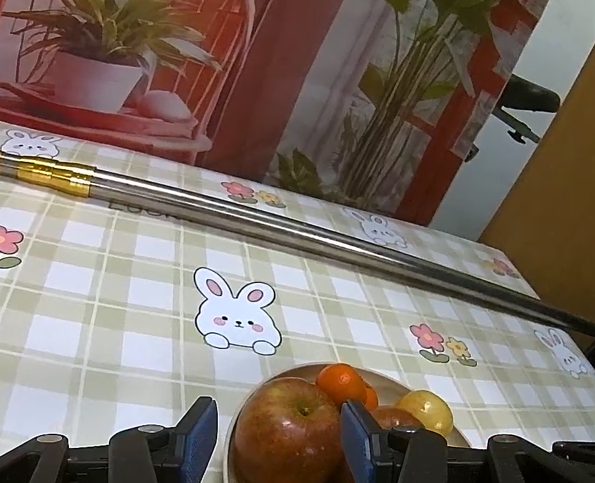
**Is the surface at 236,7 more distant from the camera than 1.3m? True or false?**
false

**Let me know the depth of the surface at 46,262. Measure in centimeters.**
32.2cm

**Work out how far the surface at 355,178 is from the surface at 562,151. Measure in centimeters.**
40.2cm

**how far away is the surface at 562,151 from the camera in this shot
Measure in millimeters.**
723mm

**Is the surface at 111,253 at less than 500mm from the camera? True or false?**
true

